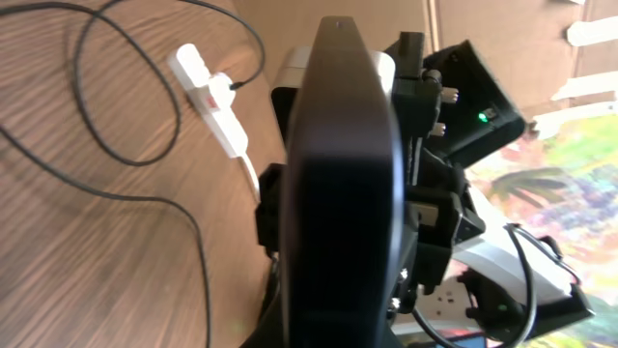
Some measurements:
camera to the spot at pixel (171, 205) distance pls Close to 41.8 centimetres.
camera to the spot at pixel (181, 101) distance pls Close to 48.4 centimetres.
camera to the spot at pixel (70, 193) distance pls Close to 29.6 centimetres.
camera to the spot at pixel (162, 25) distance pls Close to 47.8 centimetres.
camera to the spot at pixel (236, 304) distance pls Close to 51.0 centimetres.
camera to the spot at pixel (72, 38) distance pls Close to 33.1 centimetres.
